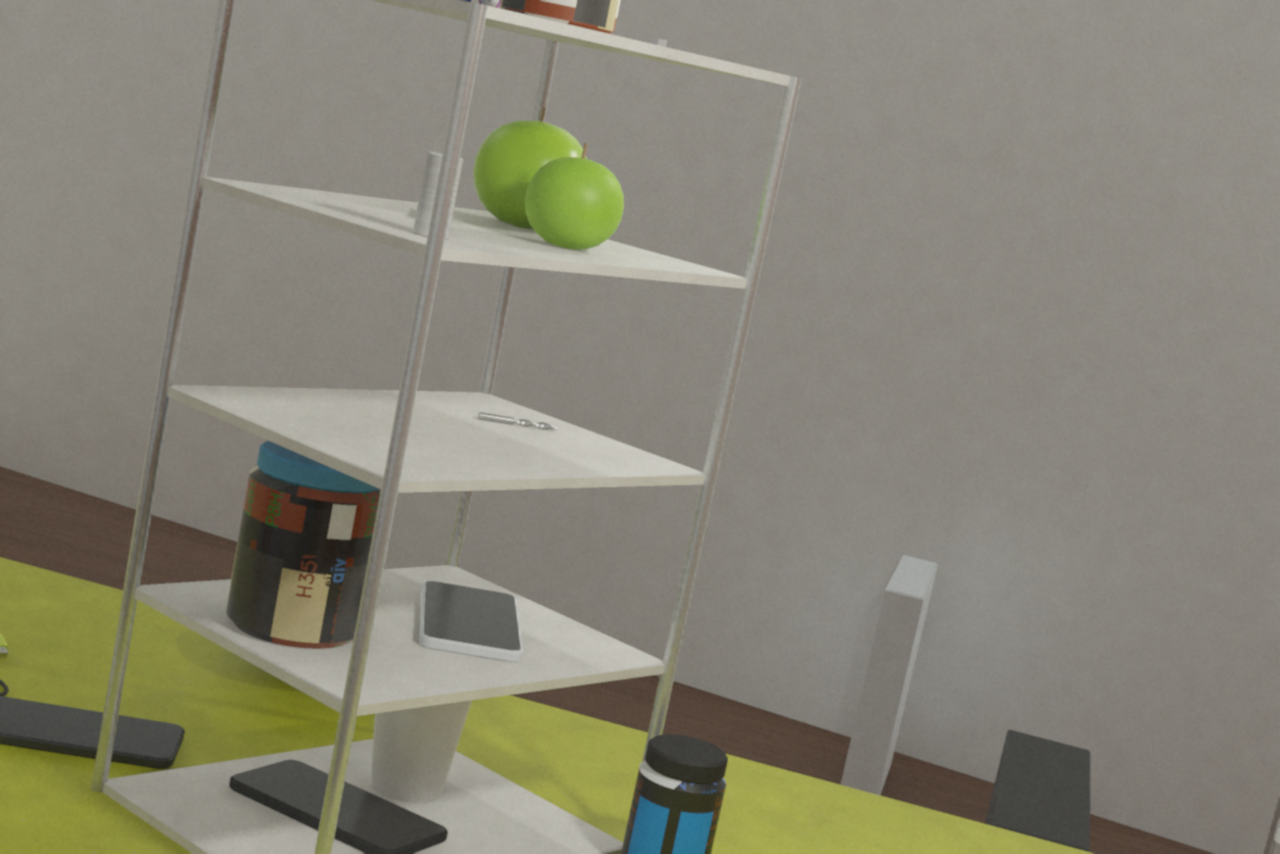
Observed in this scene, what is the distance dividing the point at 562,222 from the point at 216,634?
0.34m

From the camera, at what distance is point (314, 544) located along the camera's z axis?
1233 millimetres

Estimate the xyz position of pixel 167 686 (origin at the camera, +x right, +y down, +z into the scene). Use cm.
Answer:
(-37.5, 20.6, 155.7)

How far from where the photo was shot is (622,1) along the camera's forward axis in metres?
4.60

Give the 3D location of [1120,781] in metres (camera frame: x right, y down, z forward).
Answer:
(1.056, 0.779, 4.316)

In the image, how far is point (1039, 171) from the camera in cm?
427.3

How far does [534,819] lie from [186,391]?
40.3cm

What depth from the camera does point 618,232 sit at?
465.5cm

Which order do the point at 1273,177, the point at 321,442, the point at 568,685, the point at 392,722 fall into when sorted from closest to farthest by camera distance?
the point at 321,442
the point at 568,685
the point at 392,722
the point at 1273,177

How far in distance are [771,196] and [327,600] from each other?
398 millimetres

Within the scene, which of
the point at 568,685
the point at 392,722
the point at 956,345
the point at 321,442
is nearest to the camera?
the point at 321,442

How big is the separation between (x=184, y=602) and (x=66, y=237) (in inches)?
165.04

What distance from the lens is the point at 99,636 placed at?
1.64 meters

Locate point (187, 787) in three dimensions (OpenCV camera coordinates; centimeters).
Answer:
(-31.1, 24.8, 135.0)

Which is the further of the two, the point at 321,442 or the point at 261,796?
the point at 261,796

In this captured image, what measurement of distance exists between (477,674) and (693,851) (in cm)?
20.2

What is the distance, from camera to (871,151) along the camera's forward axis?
440.9 cm

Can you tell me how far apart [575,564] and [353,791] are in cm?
338.9

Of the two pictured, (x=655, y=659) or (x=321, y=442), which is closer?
(x=321, y=442)

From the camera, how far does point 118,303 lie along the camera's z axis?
5209 millimetres

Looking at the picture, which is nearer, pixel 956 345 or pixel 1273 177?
pixel 1273 177

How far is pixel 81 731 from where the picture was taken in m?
1.41

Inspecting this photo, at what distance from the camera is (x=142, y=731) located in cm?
143.0
